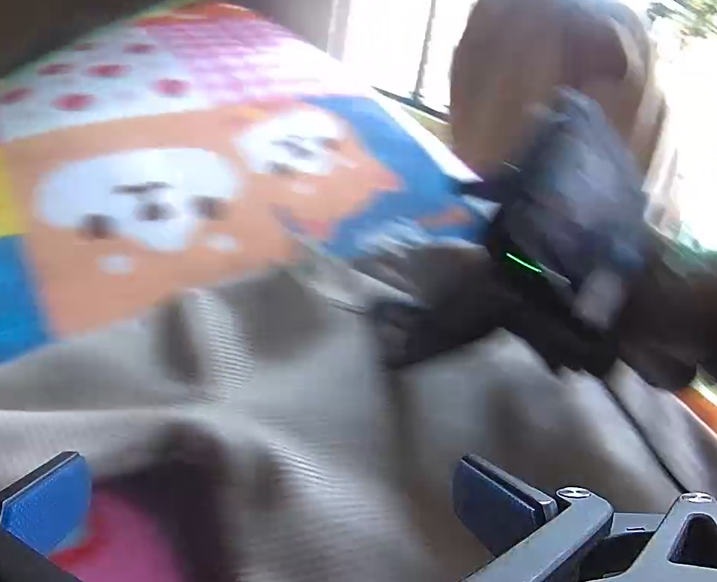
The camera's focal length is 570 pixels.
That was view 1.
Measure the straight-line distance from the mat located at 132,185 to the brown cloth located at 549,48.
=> 970 millimeters
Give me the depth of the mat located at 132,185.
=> 389 millimeters
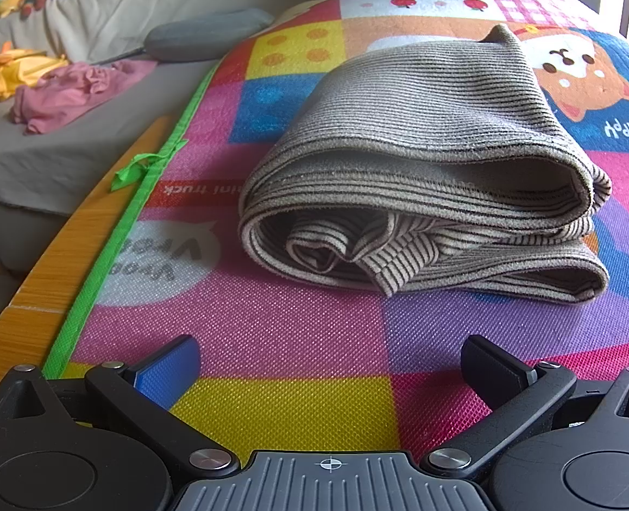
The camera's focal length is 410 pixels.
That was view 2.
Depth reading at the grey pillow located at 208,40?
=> 778 millimeters
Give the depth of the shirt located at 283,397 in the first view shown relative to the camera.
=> 295 millimeters
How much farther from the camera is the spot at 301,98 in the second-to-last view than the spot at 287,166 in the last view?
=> 389 millimeters
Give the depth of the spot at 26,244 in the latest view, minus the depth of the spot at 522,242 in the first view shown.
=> 471 millimeters
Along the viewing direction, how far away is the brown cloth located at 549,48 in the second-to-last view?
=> 1057 millimeters
